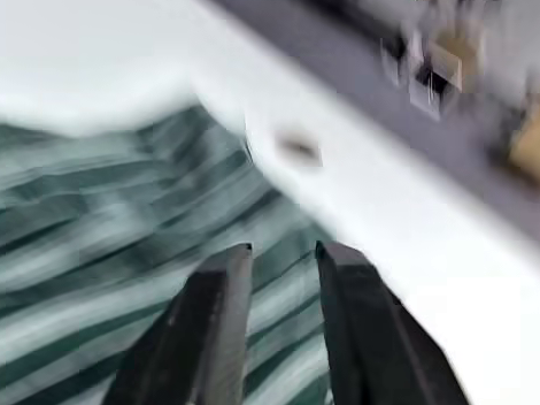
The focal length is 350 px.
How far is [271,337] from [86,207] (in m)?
0.140

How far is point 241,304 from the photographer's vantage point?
8.1 cm

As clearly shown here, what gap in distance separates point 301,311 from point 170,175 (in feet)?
0.452

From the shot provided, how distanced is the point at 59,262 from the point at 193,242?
73 millimetres

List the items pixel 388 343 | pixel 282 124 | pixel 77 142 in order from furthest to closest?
pixel 282 124 > pixel 77 142 > pixel 388 343

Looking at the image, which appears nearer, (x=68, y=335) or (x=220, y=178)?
(x=68, y=335)

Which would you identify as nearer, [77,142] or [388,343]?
[388,343]

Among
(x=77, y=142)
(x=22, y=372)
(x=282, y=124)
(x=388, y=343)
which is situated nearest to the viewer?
(x=388, y=343)

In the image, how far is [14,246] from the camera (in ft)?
0.668

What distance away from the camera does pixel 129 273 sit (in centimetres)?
20.8

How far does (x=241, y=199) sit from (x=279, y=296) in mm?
83

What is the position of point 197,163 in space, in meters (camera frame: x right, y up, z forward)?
(-0.057, 0.030, 0.282)

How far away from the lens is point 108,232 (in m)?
0.223

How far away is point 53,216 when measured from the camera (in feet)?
0.722

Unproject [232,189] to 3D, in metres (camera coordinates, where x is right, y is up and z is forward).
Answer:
(-0.029, 0.010, 0.275)

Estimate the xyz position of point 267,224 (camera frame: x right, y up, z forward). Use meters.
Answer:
(-0.002, -0.017, 0.260)

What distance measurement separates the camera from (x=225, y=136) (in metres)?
0.310

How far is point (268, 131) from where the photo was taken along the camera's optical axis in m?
0.339

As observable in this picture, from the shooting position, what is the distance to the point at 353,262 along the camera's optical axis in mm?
78

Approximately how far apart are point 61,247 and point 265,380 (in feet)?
0.450

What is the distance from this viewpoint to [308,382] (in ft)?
0.638

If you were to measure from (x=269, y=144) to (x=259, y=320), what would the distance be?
16.8 cm

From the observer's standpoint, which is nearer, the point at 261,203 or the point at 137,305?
the point at 137,305
